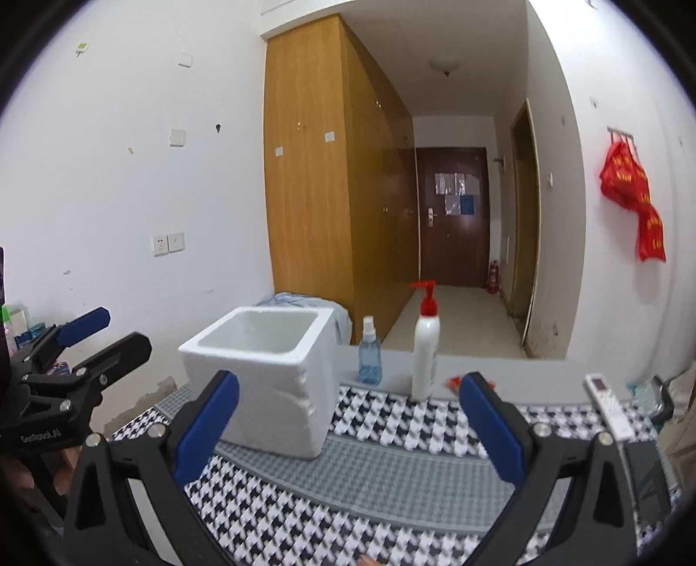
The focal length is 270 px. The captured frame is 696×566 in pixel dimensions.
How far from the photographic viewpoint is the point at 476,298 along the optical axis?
10.457ft

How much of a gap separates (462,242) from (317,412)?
3734 mm

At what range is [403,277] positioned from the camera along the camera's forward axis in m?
2.89

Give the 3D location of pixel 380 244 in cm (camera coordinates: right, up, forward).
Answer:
(25.2, 40.3, 203.5)

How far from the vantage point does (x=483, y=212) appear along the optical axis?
327.4 centimetres

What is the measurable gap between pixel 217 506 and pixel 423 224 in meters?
3.89

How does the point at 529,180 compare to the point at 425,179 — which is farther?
the point at 425,179

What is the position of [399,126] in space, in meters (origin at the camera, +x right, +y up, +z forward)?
(0.573, 1.895, 2.512)

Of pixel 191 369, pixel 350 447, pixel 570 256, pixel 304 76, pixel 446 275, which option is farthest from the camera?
pixel 446 275

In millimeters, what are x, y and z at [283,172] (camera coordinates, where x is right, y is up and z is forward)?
(-406, 782, 1519)

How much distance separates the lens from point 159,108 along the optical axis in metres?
0.78

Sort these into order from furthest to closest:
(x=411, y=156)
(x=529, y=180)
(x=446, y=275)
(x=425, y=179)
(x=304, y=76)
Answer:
1. (x=446, y=275)
2. (x=425, y=179)
3. (x=411, y=156)
4. (x=529, y=180)
5. (x=304, y=76)

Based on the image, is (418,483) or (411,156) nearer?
(418,483)

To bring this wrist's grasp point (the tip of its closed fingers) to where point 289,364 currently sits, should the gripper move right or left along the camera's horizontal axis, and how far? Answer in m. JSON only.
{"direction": "left", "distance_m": 0.062}

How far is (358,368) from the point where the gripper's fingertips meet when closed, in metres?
0.43

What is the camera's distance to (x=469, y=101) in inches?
95.92

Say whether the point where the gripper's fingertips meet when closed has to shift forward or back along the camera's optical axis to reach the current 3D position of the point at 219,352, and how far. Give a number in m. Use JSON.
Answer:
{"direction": "forward", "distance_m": 0.153}

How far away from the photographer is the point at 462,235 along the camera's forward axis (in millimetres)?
3493

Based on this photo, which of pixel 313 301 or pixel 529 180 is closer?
pixel 313 301

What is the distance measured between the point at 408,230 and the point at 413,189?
0.74 m

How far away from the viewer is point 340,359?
0.58m

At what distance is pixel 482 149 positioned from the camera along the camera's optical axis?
299.0 cm

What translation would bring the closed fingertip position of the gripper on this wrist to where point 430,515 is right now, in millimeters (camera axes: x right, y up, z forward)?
(90, -207, 83)

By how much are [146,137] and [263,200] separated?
903 mm

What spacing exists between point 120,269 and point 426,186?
12.124 feet

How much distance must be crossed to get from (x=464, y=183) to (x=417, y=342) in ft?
11.97

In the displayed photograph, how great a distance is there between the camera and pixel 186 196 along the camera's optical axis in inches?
42.28
